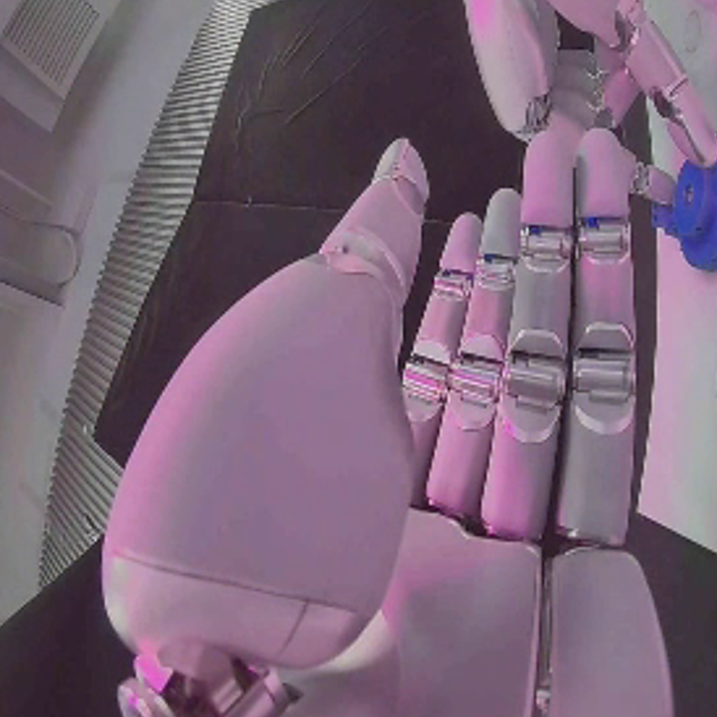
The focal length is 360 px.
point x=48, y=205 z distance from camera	147.4 cm
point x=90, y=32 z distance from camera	136.1 cm
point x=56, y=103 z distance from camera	135.9 cm
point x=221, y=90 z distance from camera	121.2 cm
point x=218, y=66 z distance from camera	125.7 cm
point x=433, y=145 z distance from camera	79.1 cm
